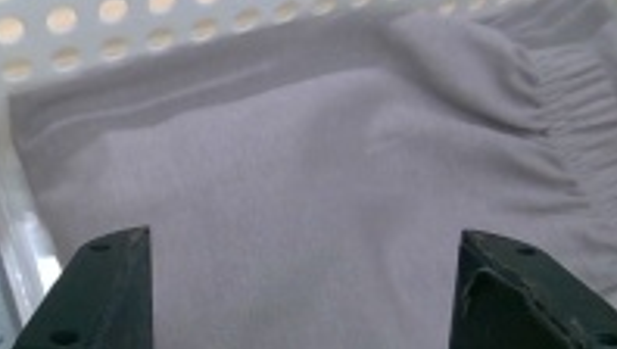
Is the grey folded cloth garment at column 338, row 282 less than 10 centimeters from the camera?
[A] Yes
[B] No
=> B
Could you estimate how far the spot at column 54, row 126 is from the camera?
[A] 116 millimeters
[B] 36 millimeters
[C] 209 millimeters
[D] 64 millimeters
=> C
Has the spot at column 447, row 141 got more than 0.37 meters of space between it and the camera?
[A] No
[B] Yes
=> A
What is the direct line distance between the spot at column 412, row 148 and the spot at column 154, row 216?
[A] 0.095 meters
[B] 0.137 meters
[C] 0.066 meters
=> A
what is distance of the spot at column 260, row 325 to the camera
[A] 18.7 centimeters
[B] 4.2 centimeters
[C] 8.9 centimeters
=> A
